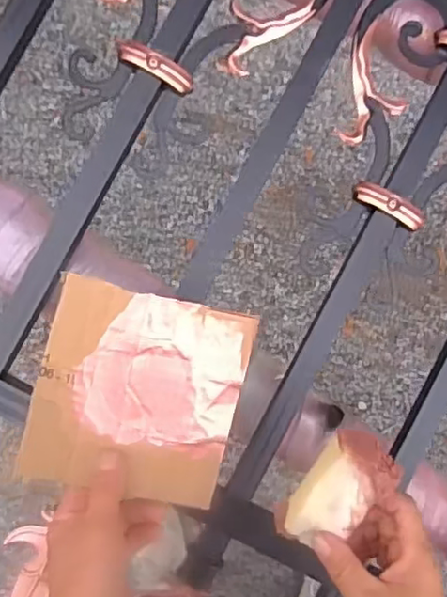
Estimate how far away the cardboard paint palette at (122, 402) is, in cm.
48.1
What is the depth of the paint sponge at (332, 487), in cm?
42.9
